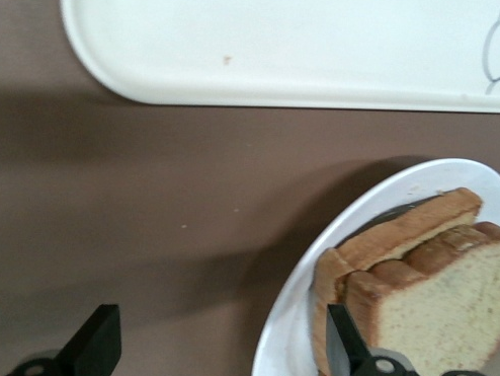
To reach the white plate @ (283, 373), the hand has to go right.
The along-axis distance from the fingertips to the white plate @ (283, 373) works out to 0.072 metres.
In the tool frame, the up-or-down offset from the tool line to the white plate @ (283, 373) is 0.072 metres down.
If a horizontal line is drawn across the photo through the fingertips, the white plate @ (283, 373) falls below it.
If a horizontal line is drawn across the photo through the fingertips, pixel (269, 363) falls below it.
